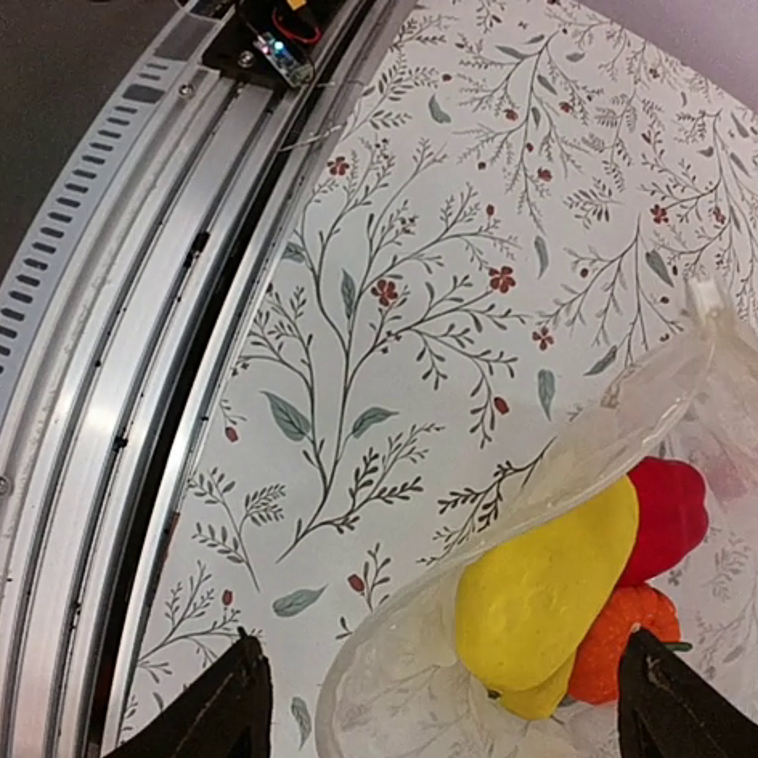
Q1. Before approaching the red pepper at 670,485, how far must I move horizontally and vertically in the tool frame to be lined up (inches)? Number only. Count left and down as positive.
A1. -4.9, 3.1

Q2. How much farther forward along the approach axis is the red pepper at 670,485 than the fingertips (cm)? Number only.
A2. 16.0

